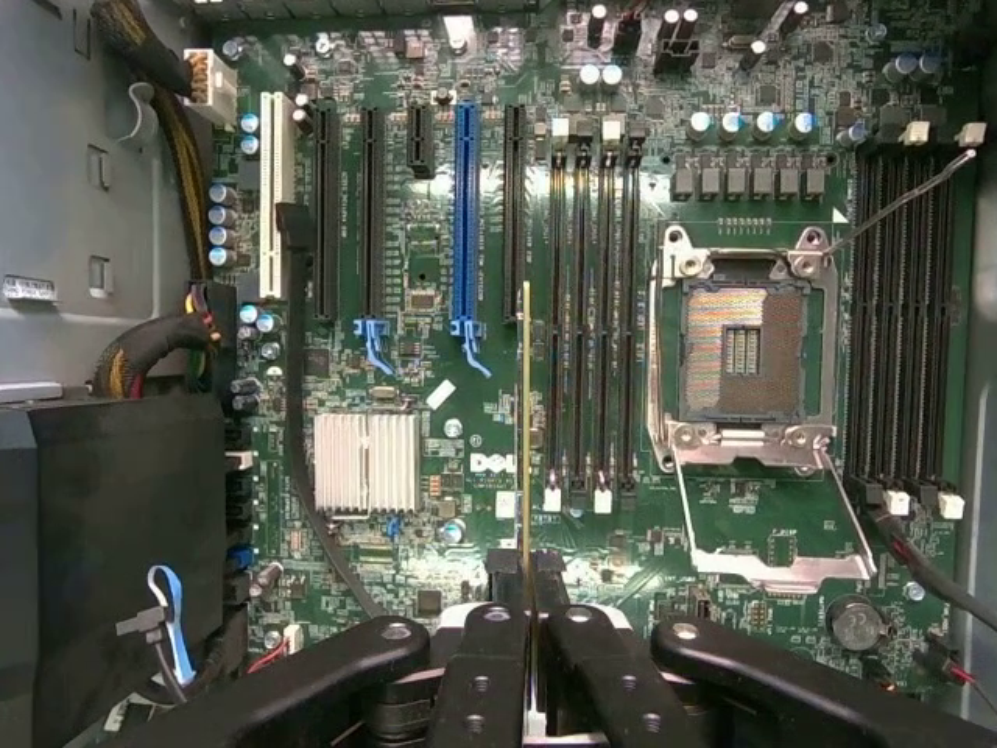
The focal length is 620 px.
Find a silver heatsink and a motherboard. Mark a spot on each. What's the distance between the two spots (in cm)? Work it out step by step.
Silver heatsink: at (365, 451), depth ~ 26.4 cm
Motherboard: at (603, 335), depth ~ 25.7 cm
Gap in the image plane ~ 11.2 cm
Depth gap = 26.4 - 25.7 = 0.7 cm
Straight-line distance = sqrt(gap in the image plane**2 + depth gap**2) = sqrt(11.2**2 + 0.7**2) = 11.2 cm
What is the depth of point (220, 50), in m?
0.268
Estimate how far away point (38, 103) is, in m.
0.189
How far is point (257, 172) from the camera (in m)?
0.264
